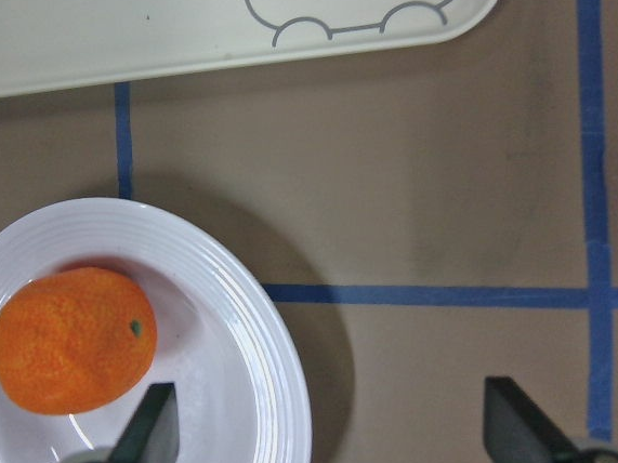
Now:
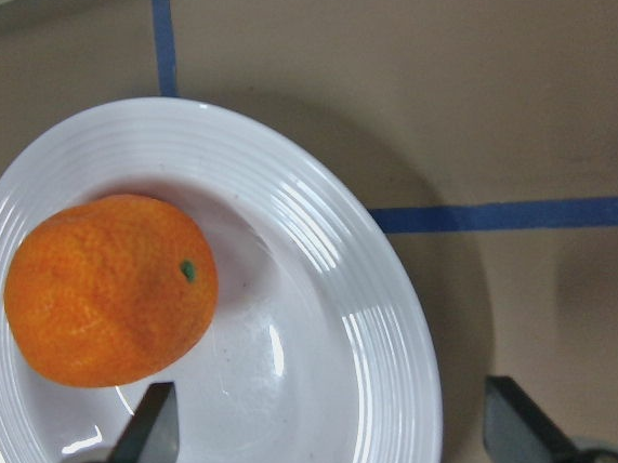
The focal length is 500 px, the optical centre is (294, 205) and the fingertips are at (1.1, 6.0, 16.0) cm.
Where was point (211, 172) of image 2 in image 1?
[156, 256]
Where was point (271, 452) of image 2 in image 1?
out of view
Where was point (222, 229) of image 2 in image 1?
[162, 294]
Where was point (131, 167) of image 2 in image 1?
[94, 246]
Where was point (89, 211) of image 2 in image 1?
[63, 283]
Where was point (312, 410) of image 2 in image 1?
[225, 433]
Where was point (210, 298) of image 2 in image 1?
[151, 347]
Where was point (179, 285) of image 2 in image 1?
[128, 339]
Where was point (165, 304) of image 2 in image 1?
[118, 354]
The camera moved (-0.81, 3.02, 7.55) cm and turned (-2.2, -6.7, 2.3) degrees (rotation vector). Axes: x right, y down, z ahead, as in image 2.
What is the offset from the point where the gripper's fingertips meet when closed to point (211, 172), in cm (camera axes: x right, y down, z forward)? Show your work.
Same point in image 1: (156, 256)
Lens distortion: small
Corrected for the turn = (156, 256) rotated by (2.2, 6.7, -2.3) degrees = (219, 240)
Disparity in y = 240 − 172 = 68 px
Pixels from centre = 240 − 205 = 35 px
Depth = (focal length × move down − pixels from centre × move ahead) / disparity = (500 × 3.02 − 35 × 7.55) / 68 = (1510 − 264.25) / 68 = 1245.75 / 68 = 18.3 cm
Right of the camera = (x − centre x) × depth / focal length = (211 − 294) × 18.3 / 500 = -3.0 cm
Down from the camera = (y − centre y) × depth / focal length = (172 − 205) × 18.3 / 500 = -1.2 cm
Offset = (right, down, depth) − fingertips = (-3.0, -1.2, 18.3) − (1.1, 6.0, 16.0) = (-4.1, -7.2, 2.3) cm
Would the fingertips close on that exact spot? no
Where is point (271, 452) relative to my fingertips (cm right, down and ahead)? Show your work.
Same point in image 1: out of view, so can't triangulate
Depth by eye ≈ 21.4 cm
Right of the camera = (x − centre x) × depth / focal length = (271 − 294) × 21.4 / 500 = -1.0 cm
Down from the camera = (y − centre y) × depth / focal length = (452 − 205) × 21.4 / 500 = 10.6 cm
Offset = (right, down, depth) − fingertips = (-1.0, 10.6, 21.4) − (1.1, 6.0, 16.0) = (-2.1, 4.6, 5.4) cm
Would the fingertips close on that exact spot? no
